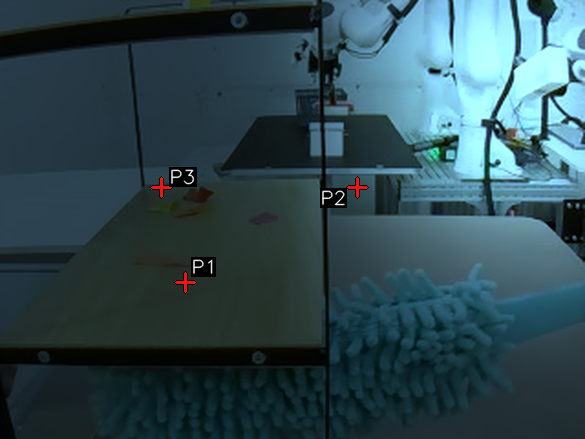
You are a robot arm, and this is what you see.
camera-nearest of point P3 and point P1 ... point P1
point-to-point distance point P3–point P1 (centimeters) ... 28.6
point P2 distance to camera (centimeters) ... 209.6
